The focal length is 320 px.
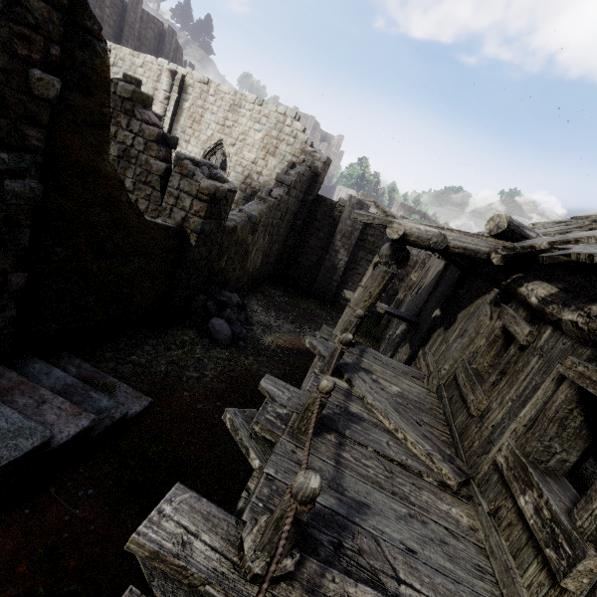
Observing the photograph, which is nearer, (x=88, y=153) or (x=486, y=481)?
(x=486, y=481)

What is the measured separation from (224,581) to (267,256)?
14973mm

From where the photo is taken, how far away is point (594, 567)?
2.23 metres

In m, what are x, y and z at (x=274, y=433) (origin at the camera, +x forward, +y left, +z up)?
(3.63, 0.27, -1.52)

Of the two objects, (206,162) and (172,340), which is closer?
(172,340)

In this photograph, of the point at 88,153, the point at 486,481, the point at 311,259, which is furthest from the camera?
the point at 311,259

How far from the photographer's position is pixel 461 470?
3.92m

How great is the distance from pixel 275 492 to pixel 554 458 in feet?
9.14

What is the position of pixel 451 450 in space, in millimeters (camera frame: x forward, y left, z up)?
(4551, -2184, -2161)

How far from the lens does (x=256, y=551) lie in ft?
7.52

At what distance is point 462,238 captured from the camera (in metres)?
5.84

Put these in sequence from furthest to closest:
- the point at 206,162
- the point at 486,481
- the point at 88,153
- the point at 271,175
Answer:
the point at 271,175, the point at 206,162, the point at 88,153, the point at 486,481

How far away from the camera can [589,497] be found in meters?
2.44

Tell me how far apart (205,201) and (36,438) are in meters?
6.37

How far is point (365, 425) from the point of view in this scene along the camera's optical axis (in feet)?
14.2

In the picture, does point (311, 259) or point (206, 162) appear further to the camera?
point (311, 259)

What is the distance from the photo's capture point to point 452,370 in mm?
6101

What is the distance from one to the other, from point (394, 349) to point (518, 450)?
819 cm

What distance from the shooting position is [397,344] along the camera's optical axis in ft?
37.4

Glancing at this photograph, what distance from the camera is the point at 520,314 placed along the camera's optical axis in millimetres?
4954

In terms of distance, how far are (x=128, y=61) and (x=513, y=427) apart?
2536cm

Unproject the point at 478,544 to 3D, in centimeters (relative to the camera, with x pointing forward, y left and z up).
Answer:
(319, -179, -245)

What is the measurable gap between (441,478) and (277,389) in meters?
2.26
